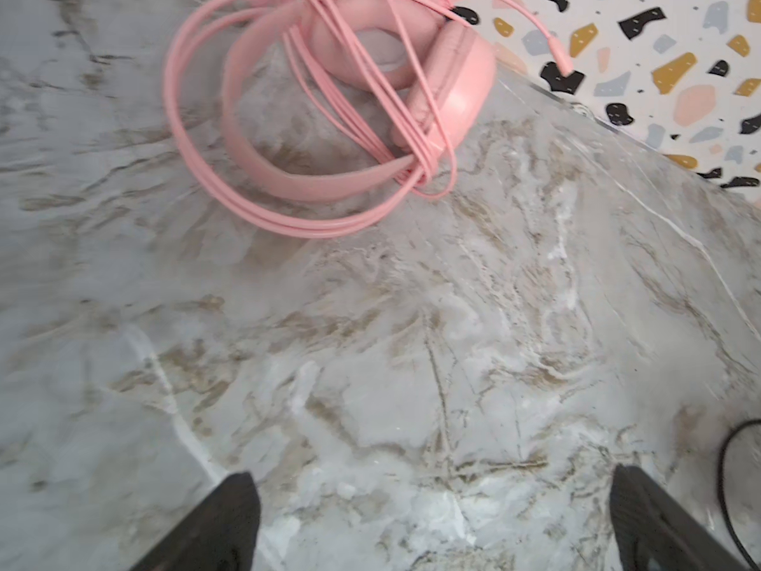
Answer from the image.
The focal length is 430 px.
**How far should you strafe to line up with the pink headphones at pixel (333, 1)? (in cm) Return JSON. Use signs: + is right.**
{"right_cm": -6.7}

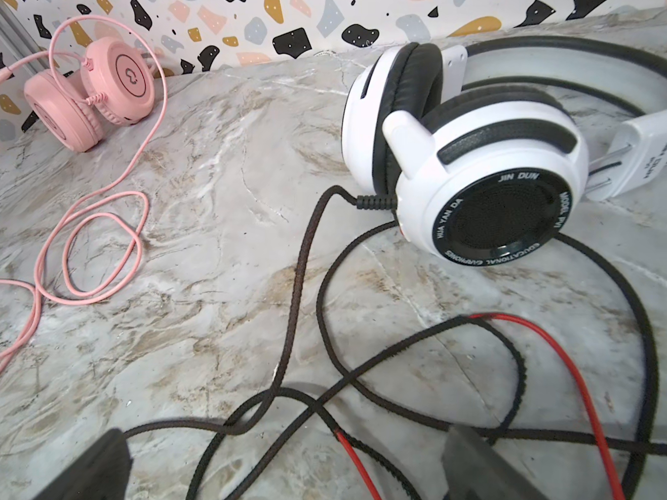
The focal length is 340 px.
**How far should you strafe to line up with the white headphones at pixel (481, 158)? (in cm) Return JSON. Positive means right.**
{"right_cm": 9.7}

